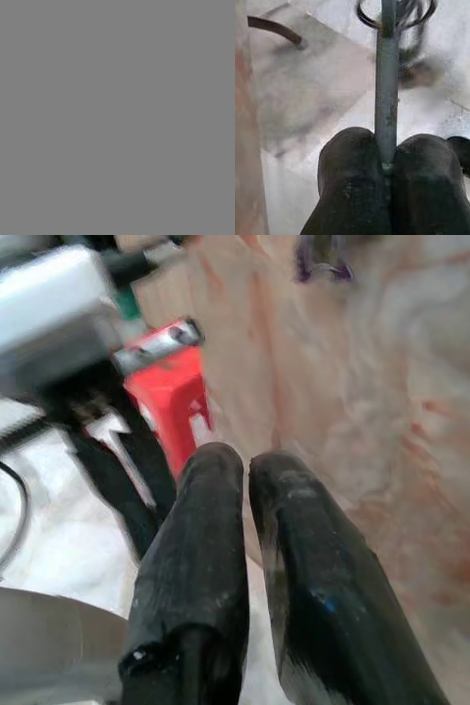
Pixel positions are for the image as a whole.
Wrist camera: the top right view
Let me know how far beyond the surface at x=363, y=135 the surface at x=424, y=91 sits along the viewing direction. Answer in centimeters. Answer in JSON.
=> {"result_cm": 74.5}
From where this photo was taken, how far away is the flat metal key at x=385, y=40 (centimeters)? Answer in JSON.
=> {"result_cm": 9.8}
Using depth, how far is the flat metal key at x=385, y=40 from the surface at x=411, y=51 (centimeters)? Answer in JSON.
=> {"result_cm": 78.8}
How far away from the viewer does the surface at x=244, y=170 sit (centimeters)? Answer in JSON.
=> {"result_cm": 52.1}
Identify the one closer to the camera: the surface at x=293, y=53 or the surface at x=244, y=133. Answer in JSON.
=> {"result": "surface at x=244, y=133"}
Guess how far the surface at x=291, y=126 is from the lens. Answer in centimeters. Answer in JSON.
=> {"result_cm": 84.4}
